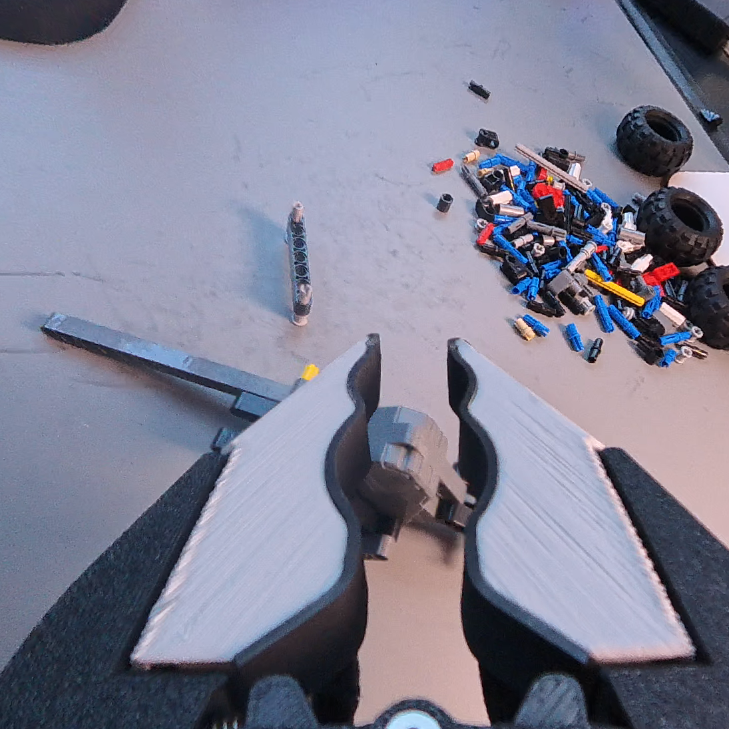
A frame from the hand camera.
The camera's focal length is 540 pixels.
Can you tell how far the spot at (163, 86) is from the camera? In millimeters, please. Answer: 316 millimeters
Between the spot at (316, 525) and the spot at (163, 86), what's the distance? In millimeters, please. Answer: 309 millimeters
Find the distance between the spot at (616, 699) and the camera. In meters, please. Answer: 0.055 meters
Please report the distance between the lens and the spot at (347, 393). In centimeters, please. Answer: 11.2 centimeters
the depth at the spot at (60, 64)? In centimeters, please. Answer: 30.7 centimeters
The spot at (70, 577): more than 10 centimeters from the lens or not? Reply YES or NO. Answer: YES
